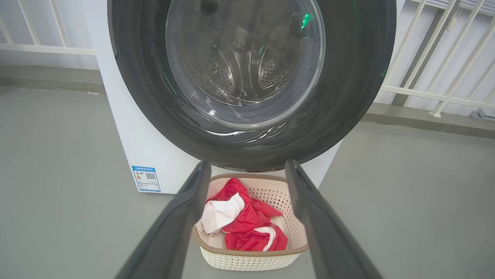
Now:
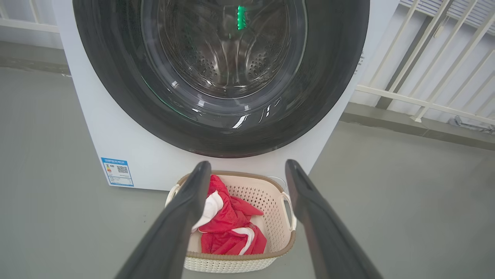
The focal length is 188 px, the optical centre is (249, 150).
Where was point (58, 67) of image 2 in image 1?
[85, 86]
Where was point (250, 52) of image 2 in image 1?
[261, 61]
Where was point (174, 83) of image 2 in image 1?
[197, 96]
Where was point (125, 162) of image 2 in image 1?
[153, 169]
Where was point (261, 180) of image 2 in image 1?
[279, 182]
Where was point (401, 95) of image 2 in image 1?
[417, 90]
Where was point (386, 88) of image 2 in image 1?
[400, 85]
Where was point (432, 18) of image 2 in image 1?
[444, 10]
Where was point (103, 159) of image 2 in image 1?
[133, 167]
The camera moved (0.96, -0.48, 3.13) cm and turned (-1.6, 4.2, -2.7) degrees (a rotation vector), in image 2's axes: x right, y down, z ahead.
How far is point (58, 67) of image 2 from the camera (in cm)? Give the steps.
Same point in image 1: (85, 86)
Lens distortion: too large to triangulate
Depth by eye ≈ 106.4 cm
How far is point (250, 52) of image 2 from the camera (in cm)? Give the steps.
Same point in image 1: (261, 61)
Lens distortion: small
Corrected for the turn = (261, 61) rotated by (1.6, -4.2, 2.7) degrees = (252, 55)
Parallax in y = 55 − 52 = 3 px, too small to triangulate
Depth by eye ≈ 39.5 cm
